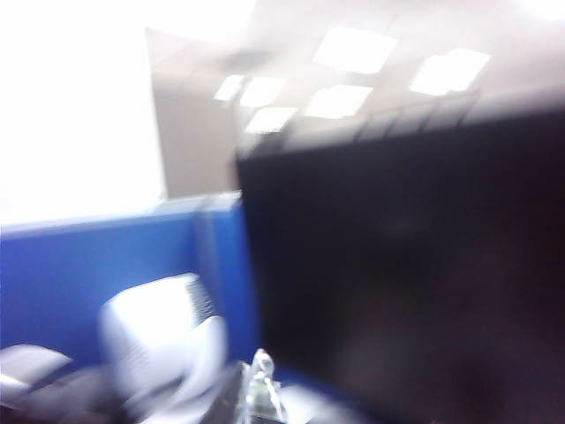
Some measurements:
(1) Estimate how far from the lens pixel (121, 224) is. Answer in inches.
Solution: The camera is 34.9 in from pixel (121, 224).
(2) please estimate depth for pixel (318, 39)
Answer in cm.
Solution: Around 193.6 cm.
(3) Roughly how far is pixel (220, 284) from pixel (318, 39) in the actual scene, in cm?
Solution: It's about 140.7 cm.
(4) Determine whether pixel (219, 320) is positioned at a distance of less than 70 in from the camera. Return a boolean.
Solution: true
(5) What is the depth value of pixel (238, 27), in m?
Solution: The camera is 1.685 m from pixel (238, 27).
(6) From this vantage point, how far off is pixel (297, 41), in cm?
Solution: It's roughly 190.0 cm from the lens.
